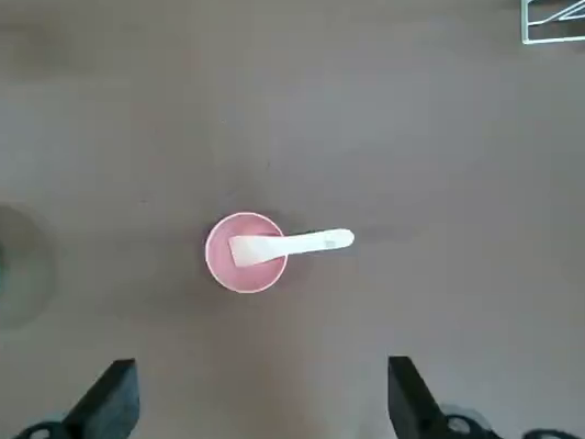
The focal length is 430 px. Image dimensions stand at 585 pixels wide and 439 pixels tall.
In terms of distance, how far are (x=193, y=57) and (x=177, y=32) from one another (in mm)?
44

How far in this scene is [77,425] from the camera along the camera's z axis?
106mm

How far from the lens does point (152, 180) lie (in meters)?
0.663

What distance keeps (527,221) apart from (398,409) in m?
0.656

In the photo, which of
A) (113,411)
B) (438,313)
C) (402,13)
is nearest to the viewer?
(113,411)

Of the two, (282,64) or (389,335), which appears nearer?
(282,64)

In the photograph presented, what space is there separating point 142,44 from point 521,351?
0.785 metres

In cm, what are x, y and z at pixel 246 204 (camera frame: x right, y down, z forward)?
(-7.3, -2.4, 67.1)

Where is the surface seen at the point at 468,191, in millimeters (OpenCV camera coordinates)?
(279, -45, 674)

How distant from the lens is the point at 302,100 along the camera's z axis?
65.1 centimetres

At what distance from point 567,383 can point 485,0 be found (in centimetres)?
63.9

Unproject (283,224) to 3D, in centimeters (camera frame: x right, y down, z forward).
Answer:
(-1.4, 0.7, 67.6)

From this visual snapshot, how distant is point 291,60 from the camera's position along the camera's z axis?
0.643m

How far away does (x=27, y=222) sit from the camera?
2.196 feet

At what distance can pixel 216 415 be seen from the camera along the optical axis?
0.718 m

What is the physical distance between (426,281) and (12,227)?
67.0 centimetres

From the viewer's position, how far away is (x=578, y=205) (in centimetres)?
67.9

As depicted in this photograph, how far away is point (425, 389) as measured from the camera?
0.114 meters

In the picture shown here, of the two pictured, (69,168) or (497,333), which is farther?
(497,333)

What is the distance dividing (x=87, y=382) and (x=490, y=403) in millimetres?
678

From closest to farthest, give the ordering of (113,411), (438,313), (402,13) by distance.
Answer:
(113,411)
(402,13)
(438,313)

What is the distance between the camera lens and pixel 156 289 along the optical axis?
0.687 metres

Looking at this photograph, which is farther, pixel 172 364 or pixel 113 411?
pixel 172 364
